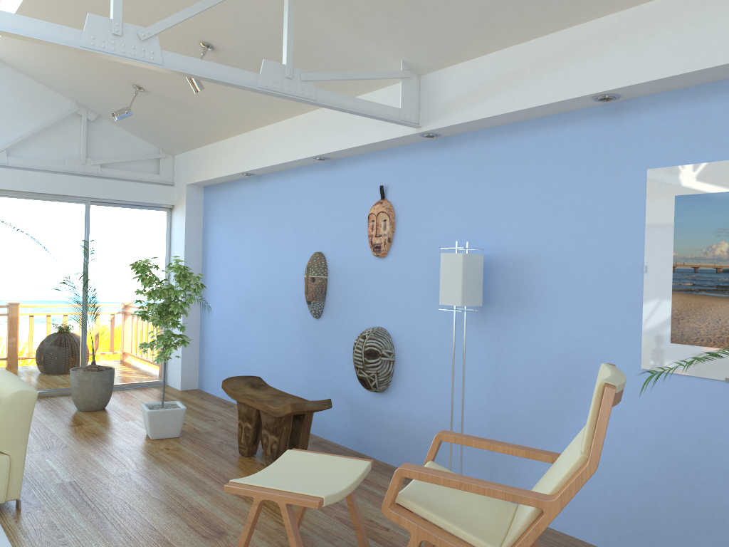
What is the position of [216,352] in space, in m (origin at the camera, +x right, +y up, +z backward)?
(-1.54, -0.81, -6.54)

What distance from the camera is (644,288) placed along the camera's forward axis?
2.96m

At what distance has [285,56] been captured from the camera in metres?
3.31

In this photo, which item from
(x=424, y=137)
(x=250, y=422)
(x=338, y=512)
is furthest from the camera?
(x=250, y=422)

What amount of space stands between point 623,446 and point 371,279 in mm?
2089

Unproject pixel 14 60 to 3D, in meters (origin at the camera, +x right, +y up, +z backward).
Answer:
(-3.24, 1.97, -5.84)

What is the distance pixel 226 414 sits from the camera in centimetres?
570

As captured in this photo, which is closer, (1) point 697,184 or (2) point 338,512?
(1) point 697,184

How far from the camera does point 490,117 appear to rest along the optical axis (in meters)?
3.50

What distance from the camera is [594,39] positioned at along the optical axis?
298 cm

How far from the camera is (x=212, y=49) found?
4.42 meters

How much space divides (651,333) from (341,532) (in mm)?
1804

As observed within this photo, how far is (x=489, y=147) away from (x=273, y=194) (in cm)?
250

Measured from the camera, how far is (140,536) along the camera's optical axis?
10.1 feet

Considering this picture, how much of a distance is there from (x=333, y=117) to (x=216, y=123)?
1.56 m

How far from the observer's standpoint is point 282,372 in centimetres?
549

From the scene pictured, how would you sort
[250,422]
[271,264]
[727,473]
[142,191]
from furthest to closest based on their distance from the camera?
[142,191] → [271,264] → [250,422] → [727,473]

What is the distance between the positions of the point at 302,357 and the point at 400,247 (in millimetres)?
1493

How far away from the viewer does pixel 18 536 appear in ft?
10.0

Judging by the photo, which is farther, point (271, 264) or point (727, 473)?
point (271, 264)

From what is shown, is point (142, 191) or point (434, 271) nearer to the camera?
point (434, 271)

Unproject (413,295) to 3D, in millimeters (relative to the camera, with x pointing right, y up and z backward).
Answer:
(326, -150, -4215)

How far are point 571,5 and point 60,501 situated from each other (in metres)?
3.70
